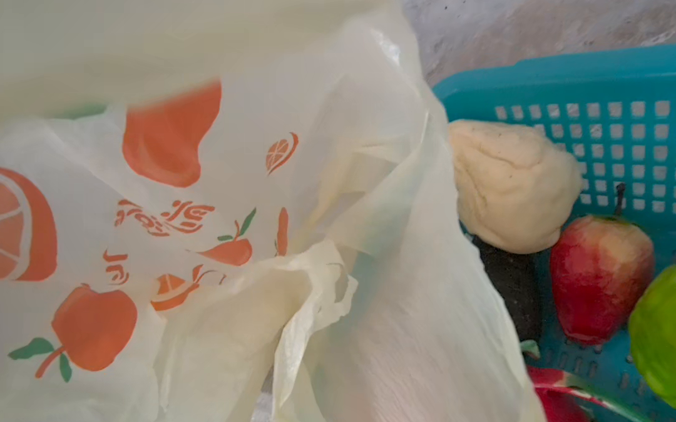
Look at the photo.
Is the camera more than 20 centimetres away from the surface at (x=560, y=18)?
Answer:
yep
Depth reading at the surface at (x=562, y=188), in centimetres? Number only.
Answer:
21.3
How far back from the lens is the surface at (x=658, y=41), in centimetres? Number only.
Answer:
28.5
Camera distance of the surface at (x=570, y=174), in centimetres? Number only.
Answer:
21.4
So how far away from us is the surface at (x=524, y=104) in this picture, in centimetres? Number only.
Answer:
22.8
Quick sanity check: the surface at (x=568, y=292) more than 38 centimetres out from the camera?
Answer:
nope
